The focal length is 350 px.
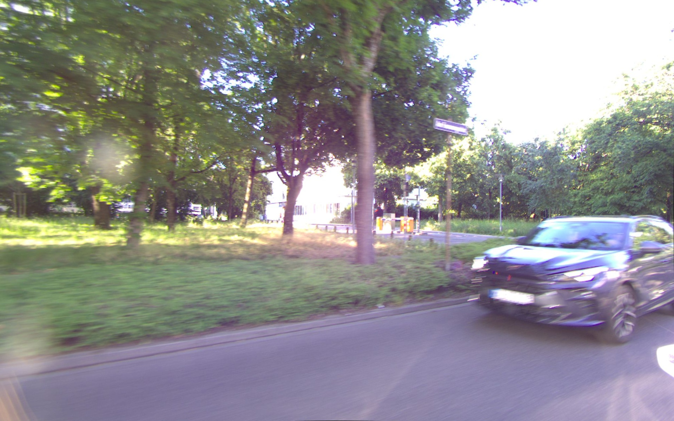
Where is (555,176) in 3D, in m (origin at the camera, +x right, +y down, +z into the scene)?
(15.21, -2.46, 24.40)

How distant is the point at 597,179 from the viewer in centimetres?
2893

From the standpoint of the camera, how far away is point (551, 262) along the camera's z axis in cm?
465

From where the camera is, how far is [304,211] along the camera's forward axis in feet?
213

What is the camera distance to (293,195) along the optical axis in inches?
592

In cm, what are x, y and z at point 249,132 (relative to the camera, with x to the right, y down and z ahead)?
(-257, -221, 989)

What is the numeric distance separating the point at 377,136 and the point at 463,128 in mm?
8842

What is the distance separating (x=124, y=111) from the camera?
7.98m

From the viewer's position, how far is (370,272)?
6.50 m

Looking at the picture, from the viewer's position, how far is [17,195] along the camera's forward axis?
1178 inches

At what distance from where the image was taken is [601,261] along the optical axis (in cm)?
436

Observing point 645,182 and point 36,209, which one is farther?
point 36,209

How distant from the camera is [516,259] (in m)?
5.01

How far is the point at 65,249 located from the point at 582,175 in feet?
120

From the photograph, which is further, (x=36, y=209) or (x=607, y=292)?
(x=36, y=209)

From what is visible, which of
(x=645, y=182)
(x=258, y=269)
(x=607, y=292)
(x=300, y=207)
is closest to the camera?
(x=607, y=292)

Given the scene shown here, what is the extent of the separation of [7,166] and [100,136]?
7.07ft

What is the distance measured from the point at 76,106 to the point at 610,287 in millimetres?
10311

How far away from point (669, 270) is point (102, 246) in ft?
46.8

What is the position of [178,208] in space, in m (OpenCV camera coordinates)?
(-17.40, -0.44, 37.39)

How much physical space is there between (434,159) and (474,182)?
15.0 ft

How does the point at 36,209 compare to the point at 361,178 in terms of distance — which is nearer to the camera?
the point at 361,178

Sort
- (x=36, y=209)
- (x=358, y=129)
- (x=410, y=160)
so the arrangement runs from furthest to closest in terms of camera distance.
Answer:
(x=36, y=209) → (x=410, y=160) → (x=358, y=129)
